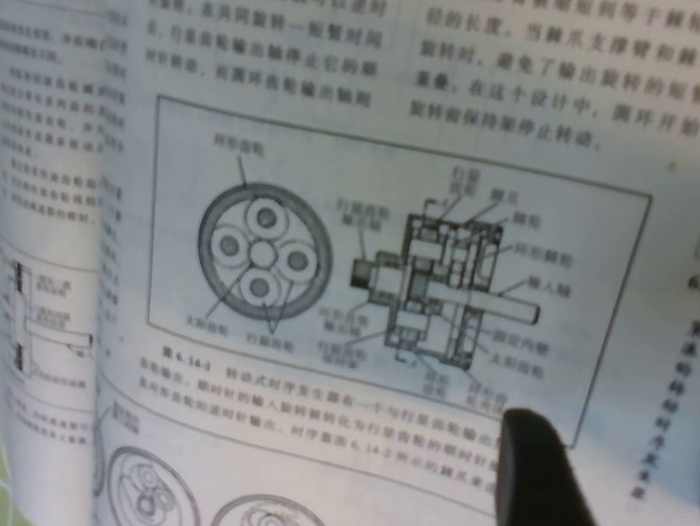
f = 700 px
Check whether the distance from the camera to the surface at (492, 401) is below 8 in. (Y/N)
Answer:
Y.
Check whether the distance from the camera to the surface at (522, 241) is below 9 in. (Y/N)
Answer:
Y.
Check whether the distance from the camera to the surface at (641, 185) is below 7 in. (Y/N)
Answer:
Y.
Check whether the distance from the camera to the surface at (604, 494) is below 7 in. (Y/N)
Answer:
Y.
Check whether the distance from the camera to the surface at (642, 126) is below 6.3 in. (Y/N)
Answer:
Y.
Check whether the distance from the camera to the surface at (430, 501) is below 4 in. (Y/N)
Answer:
N.
